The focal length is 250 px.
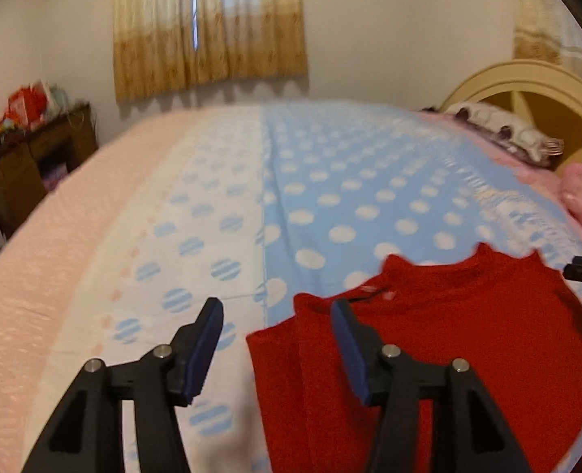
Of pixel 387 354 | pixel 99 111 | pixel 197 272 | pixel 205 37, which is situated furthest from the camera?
pixel 99 111

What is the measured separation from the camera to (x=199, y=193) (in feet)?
1.191

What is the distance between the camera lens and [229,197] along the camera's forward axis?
13.79 inches

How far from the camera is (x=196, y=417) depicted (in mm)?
133

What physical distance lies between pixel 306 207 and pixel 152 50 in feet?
6.327

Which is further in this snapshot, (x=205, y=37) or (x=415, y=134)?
(x=205, y=37)

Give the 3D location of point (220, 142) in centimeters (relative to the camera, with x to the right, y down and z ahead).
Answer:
(-16.5, -22.3, 54.0)

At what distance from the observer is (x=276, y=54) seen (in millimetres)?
1461

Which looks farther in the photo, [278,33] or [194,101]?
[194,101]

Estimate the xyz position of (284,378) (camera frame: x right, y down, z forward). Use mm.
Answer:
(-3, 88, 137)

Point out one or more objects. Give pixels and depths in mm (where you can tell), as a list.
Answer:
- cream headboard [534, 81]
- red sweater [465, 329]: 164 mm
- cluttered dark wooden cabinet [35, 166]
- patterned pillow [502, 130]
- bed [323, 191]: 366 mm

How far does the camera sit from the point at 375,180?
39.5cm

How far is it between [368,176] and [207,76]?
1.680 meters

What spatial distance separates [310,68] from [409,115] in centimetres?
109.0

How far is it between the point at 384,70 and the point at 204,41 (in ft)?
4.682

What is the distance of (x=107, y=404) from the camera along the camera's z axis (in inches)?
1.74

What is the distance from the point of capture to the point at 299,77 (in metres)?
1.646

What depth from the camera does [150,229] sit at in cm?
29.5
